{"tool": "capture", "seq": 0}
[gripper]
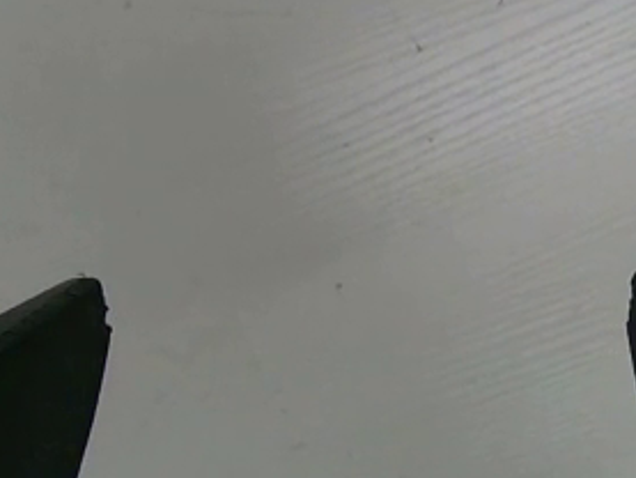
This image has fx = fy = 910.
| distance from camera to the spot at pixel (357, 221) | 359 millimeters |
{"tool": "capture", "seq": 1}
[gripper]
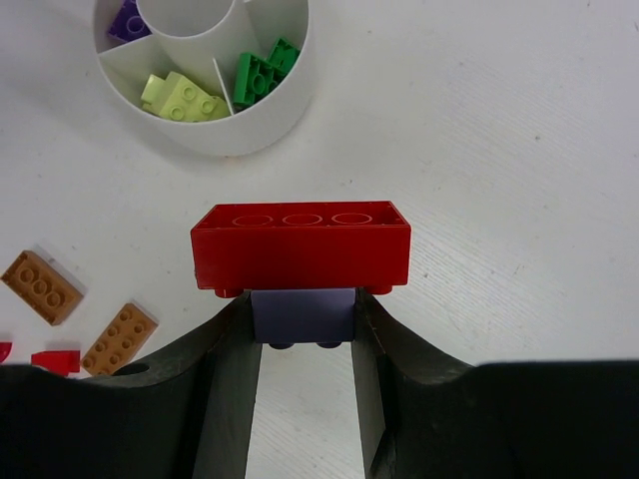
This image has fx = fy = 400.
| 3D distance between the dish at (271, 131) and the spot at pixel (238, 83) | 48 millimeters |
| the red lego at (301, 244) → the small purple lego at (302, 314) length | 23 millimeters |
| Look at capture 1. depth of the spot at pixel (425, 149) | 340 millimeters |
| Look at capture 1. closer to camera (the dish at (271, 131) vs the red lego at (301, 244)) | the red lego |
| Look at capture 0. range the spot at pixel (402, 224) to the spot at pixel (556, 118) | 73 millimeters |
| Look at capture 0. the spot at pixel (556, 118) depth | 346 millimeters |
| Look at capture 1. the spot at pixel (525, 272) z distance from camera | 326 millimeters |
